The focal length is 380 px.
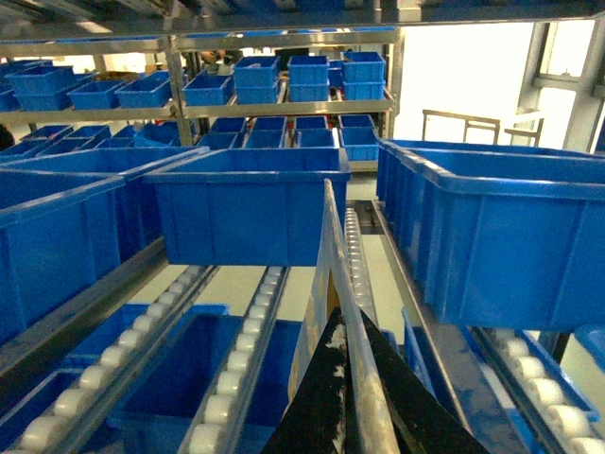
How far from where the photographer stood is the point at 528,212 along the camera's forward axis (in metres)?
0.37

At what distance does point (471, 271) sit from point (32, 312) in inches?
19.43

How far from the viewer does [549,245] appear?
37.6cm

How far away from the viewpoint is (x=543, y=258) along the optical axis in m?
0.38

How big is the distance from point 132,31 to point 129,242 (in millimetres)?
565

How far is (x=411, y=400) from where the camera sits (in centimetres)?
6.6

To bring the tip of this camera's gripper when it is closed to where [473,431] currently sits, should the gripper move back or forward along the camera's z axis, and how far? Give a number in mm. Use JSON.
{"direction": "forward", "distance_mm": 203}

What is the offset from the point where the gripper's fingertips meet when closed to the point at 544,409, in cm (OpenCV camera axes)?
(19.5, 13.1, 23.6)

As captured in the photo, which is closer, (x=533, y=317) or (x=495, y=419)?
(x=495, y=419)

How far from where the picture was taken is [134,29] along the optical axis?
34.72 inches

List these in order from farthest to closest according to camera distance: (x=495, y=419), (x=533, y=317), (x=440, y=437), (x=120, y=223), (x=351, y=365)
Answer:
(x=120, y=223)
(x=533, y=317)
(x=495, y=419)
(x=351, y=365)
(x=440, y=437)

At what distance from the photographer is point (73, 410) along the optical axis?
0.35m

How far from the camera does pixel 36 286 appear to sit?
44.3 cm

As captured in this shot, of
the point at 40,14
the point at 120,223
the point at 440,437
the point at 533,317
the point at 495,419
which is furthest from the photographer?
the point at 40,14

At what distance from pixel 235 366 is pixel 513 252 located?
310 millimetres

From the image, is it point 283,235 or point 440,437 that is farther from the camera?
point 283,235

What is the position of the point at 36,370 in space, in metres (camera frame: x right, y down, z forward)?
(-0.296, 0.144, 0.402)

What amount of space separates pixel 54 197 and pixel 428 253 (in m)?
0.46

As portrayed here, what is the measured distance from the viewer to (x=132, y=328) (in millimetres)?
502

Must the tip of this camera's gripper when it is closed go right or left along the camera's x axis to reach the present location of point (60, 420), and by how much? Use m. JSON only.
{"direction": "left", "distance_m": 0.238}

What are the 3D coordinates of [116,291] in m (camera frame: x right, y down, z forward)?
(-0.295, 0.084, 0.569)

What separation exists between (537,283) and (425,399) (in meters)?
0.39

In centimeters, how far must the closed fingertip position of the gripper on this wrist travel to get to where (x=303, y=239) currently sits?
53.9

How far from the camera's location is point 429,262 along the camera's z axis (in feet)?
1.37

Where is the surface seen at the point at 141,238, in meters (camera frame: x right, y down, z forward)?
(-0.299, 0.005, 0.659)

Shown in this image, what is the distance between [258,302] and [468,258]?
305 mm
